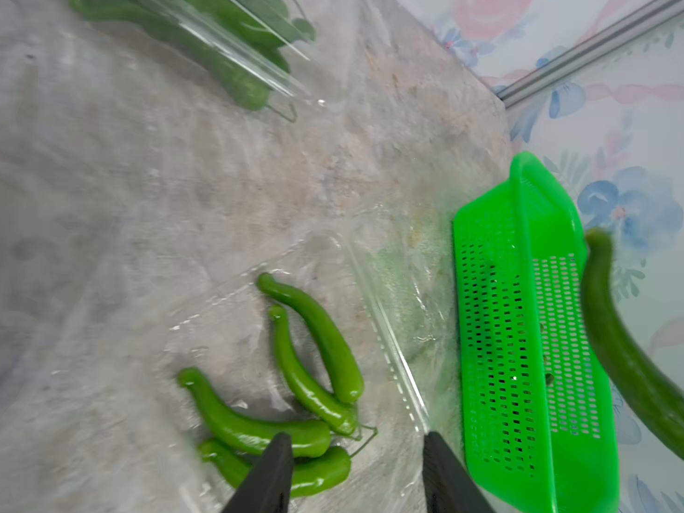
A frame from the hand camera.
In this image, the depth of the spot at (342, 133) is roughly 29.4 centimetres.
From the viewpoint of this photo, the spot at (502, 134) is 58.6 centimetres away.
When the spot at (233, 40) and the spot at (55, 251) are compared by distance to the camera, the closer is the spot at (55, 251).
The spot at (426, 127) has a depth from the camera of 40.0 centimetres.
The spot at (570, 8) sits 47.8 centimetres from the camera.
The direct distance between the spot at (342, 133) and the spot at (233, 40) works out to 12.1 centimetres.
